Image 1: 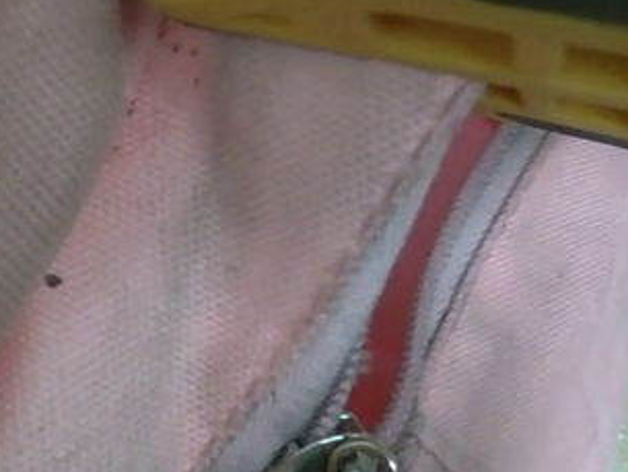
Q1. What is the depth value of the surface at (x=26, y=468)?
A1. about 7.3 cm

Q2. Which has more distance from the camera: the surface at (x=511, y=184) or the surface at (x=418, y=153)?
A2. the surface at (x=511, y=184)

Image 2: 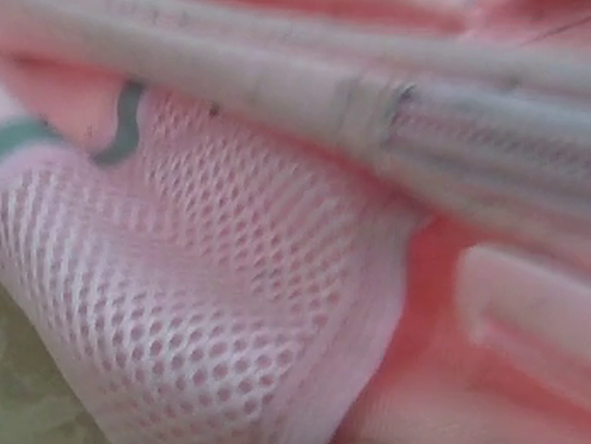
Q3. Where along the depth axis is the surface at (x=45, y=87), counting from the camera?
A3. about 15.9 cm

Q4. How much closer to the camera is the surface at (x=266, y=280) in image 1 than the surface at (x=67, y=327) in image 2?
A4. 3.7 cm

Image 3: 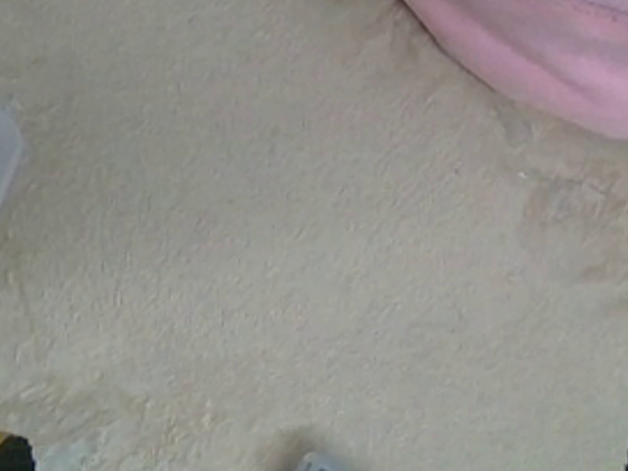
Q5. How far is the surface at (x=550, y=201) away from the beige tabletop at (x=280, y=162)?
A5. about 7.7 cm

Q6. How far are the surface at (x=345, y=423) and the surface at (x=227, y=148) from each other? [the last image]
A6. about 6.8 cm

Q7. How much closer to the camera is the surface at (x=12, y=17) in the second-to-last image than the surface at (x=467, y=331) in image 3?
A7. 6.7 cm

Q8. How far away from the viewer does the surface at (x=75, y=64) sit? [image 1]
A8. about 6.9 cm

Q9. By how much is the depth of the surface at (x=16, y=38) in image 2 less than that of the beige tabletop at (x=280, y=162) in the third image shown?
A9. 4.8 cm

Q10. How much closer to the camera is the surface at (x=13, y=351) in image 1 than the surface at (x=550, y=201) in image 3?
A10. 16.3 cm

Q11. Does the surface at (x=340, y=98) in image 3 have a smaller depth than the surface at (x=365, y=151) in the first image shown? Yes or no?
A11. no

